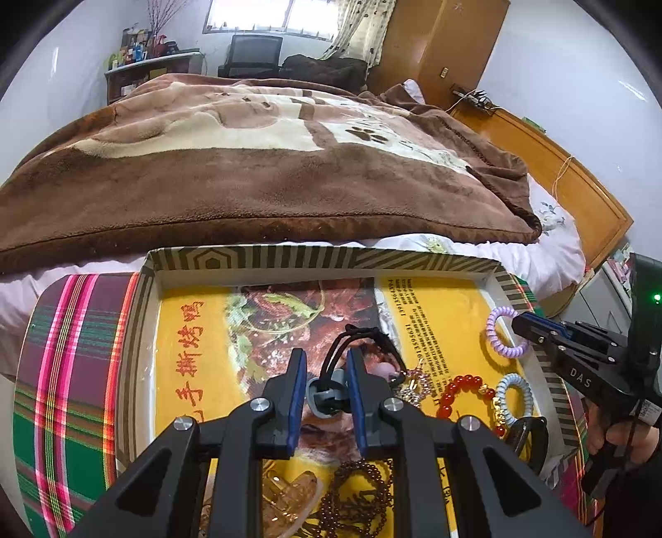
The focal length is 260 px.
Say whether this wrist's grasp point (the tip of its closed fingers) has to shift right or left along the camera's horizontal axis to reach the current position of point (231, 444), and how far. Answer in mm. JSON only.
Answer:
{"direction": "left", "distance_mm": 27}

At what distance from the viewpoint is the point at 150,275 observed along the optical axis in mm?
138

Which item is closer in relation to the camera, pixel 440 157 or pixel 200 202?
pixel 200 202

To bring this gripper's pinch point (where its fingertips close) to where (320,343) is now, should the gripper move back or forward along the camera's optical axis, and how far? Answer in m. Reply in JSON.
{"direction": "forward", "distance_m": 0.033}

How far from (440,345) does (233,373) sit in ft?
0.504

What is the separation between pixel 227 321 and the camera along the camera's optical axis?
0.517 ft

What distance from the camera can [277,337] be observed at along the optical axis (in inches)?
6.28

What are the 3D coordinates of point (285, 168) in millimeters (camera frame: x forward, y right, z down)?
(383, -70, -200)

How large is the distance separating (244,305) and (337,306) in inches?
2.62

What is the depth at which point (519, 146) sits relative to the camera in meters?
1.013

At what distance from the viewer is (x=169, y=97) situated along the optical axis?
454 millimetres

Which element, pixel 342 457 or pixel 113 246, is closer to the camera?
pixel 342 457

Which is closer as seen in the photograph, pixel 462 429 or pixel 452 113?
pixel 462 429

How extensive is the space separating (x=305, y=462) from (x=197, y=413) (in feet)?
0.216

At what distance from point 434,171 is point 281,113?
0.462 meters

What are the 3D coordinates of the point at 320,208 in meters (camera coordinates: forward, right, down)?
(0.334, -0.011, -0.111)

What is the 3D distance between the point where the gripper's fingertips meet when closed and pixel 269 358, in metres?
0.041

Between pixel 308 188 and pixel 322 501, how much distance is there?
1.233 feet

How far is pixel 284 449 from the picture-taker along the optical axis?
0.065 meters

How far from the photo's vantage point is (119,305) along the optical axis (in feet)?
0.462

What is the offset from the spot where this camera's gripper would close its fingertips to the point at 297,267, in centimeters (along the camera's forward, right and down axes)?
(5.2, -2.2, -5.1)

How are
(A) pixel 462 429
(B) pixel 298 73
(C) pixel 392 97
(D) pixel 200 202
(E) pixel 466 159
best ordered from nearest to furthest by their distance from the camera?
(A) pixel 462 429 < (D) pixel 200 202 < (E) pixel 466 159 < (C) pixel 392 97 < (B) pixel 298 73

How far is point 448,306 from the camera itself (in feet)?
0.705

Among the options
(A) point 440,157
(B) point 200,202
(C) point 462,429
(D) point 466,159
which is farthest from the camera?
(D) point 466,159

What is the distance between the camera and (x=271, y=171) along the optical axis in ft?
1.216

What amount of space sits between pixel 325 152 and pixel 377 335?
0.418 metres

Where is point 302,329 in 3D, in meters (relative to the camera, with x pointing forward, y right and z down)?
(0.167, -0.017, 0.026)
